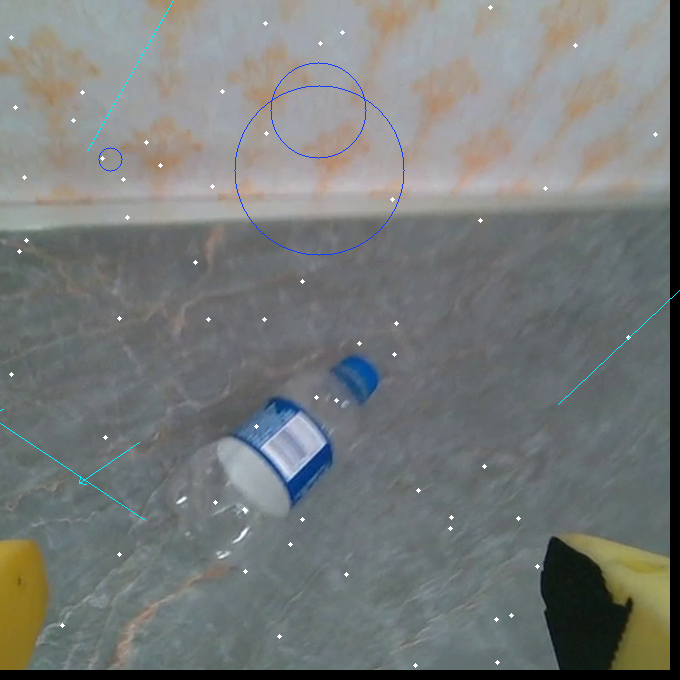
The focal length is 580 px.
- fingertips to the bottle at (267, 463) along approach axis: 7.3 inches
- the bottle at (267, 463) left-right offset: left 0.5 inches
